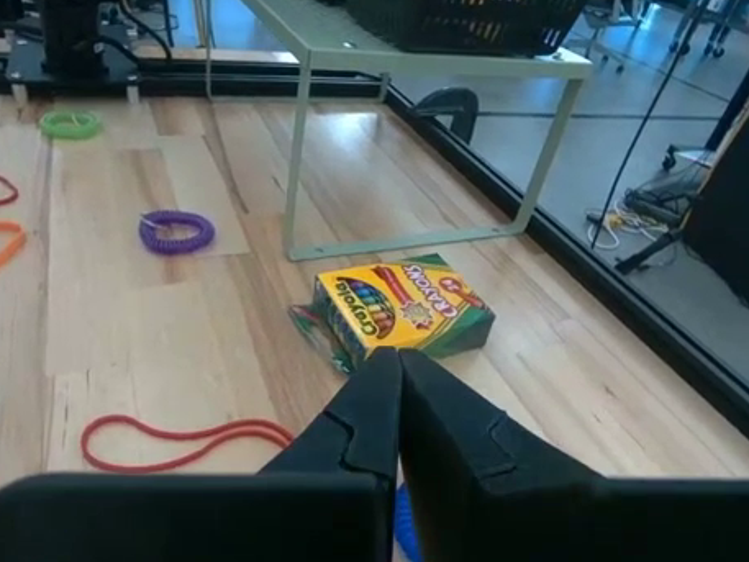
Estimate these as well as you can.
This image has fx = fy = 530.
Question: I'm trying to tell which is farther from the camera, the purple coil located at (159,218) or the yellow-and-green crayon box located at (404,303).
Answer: the purple coil

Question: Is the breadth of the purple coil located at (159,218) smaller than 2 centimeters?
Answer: no

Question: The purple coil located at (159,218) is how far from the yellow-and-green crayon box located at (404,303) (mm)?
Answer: 201 millimeters

